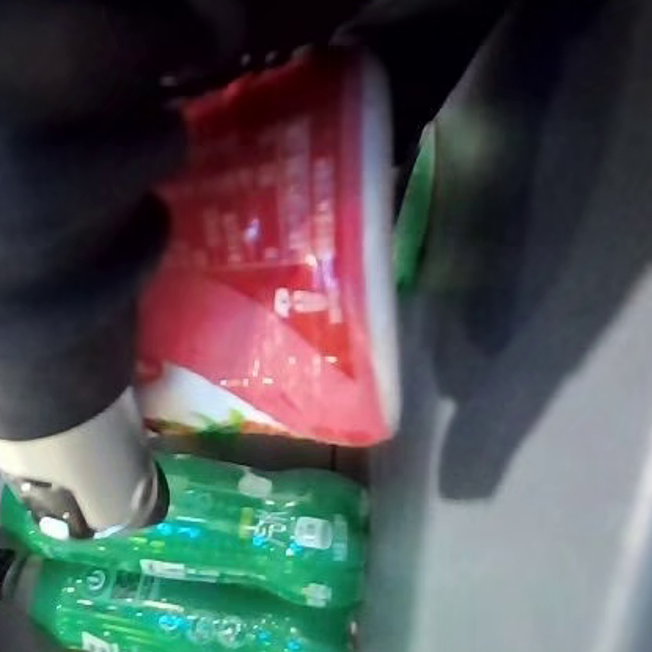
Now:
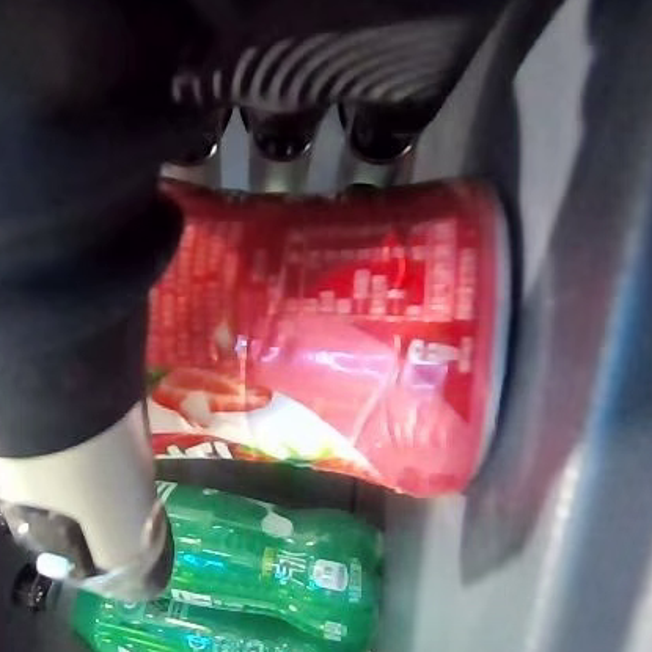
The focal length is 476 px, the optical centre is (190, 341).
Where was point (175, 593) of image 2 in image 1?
[145, 564]
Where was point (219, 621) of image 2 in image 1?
[192, 598]
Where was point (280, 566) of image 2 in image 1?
[259, 528]
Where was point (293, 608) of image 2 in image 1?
[272, 573]
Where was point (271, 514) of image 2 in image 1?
[248, 475]
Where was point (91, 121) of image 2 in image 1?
on the gripper
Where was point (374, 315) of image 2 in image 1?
moved
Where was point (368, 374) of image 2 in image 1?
moved
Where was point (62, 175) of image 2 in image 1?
on the gripper
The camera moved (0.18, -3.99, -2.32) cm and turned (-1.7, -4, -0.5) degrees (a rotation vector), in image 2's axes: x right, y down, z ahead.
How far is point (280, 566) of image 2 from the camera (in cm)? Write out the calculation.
Same point in image 1: (259, 528)
Lens distortion: small
Corrected for the turn = (259, 528) rotated by (1.7, 4, 0.5) degrees = (291, 515)
Parallax in y = 515 − 566 = -51 px
Pixels from centre = 515 − 341 = 174 px
Depth = (focal length × move down − pixels from centre × move ahead) / parallax = (476 × (-3.99) − 174 × (-2.32)) / (-51) = (-1899.24 − (-403.68)) / (-51) = -1495.56 / (-51) = 29.3 cm
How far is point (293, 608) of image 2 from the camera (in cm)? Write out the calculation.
Same point in image 1: (272, 573)
Lens distortion: small
Corrected for the turn = (272, 573) rotated by (1.7, 4, 0.5) degrees = (303, 560)
Parallax in y = 560 − 608 = -48 px
Pixels from centre = 560 − 341 = 219 px
Depth = (focal length × move down − pixels from centre × move ahead) / parallax = (476 × (-3.99) − 219 × (-2.32)) / (-48) = (-1899.24 − (-508.08)) / (-48) = -1391.16 / (-48) = 29.0 cm
